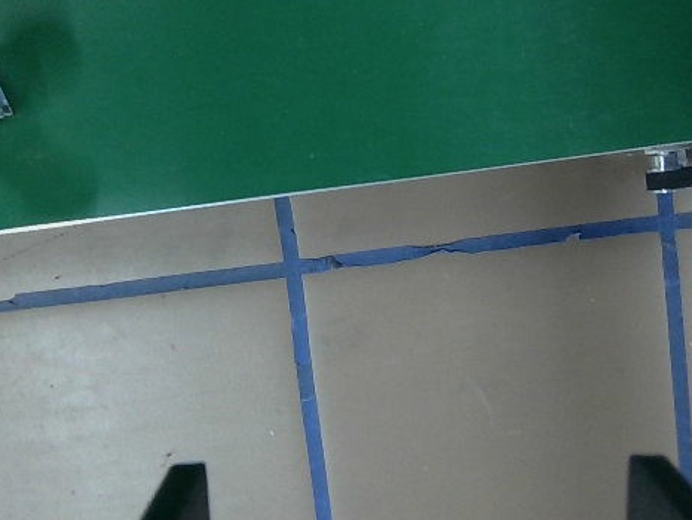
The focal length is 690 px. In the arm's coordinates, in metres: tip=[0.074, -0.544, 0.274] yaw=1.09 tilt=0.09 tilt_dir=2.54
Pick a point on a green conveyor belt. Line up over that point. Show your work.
Green conveyor belt: at (523, 15)
Going straight down, the gripper lands at: (378, 308)
Error right in the picture ≈ 0.075 m
Error up in the picture ≈ 0.160 m
Picture right, in the arm's axes = (cos(yaw), sin(yaw)) = (cos(1.09), sin(1.09)) = (0.462, 0.887)
Picture up, in the arm's axes = (-sin(yaw), cos(yaw)) = (-0.887, 0.462)
Move = error right × picture right + error up × picture up = 0.075 × (0.462, 0.887) + 0.160 × (-0.887, 0.462) = (-0.107, 0.140) m
New position = tip + move = (0.074, -0.544) + (-0.107, 0.140) = (-0.033, -0.404) m
Length of the move = √((-0.107)² + 0.140²) = 0.176 m
Lined up already (within 0.02 m)? 0.176 ≥ 0.02, so no
